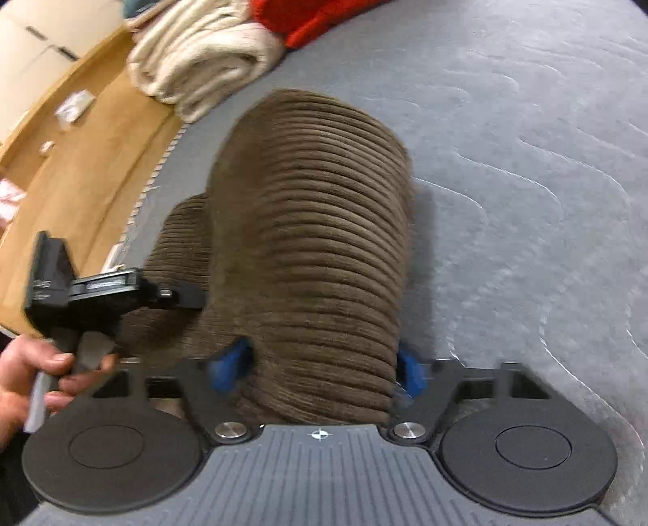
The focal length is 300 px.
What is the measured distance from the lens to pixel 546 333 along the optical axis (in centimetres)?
12.6

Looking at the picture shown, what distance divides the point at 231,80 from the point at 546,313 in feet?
3.35

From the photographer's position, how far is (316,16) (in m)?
0.59

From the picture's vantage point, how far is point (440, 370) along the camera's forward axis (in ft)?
0.28

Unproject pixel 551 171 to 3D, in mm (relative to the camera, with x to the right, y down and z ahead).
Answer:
(156, -71, 156)

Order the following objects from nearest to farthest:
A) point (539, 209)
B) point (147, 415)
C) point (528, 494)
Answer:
point (528, 494) < point (147, 415) < point (539, 209)

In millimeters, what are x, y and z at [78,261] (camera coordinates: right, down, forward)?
(-786, -40, 723)

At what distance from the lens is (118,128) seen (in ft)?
2.62

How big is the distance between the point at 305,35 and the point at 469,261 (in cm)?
81.4

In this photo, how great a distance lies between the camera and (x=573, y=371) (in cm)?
10.8

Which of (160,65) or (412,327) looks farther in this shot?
(160,65)

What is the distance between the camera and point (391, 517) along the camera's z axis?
0.04 m

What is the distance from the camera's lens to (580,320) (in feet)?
0.38

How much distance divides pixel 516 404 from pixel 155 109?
4.188 feet

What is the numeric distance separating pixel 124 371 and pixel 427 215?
7.91 inches

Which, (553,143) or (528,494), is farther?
(553,143)

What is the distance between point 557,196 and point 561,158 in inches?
1.47

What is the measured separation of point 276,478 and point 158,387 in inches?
1.96

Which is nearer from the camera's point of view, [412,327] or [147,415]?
[147,415]

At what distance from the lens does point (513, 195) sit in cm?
16.9

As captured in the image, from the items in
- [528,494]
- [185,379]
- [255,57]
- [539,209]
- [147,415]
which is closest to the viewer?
[528,494]

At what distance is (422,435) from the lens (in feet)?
0.19

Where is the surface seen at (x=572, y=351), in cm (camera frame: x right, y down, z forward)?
(12.7, 4.0, 11.2)
